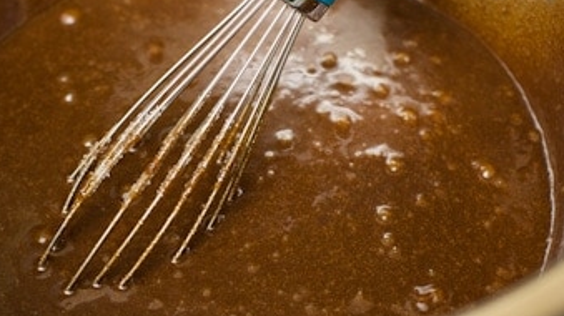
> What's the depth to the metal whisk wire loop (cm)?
51.5
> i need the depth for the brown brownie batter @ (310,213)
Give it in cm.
49.7
